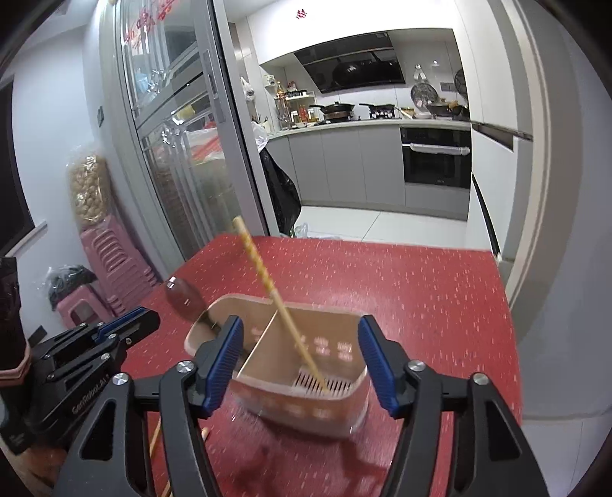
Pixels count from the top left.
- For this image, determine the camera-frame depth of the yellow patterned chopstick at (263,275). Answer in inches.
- approximately 8.1 in
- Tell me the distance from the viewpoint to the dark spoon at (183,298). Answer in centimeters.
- approximately 19.5 cm
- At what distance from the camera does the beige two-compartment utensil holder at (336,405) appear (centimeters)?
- approximately 13.9 cm
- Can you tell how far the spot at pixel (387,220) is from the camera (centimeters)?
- approximately 176.3 cm
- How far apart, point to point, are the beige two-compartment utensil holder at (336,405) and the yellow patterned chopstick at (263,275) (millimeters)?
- approximately 123 mm
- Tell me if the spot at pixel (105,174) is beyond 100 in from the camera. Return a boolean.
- false
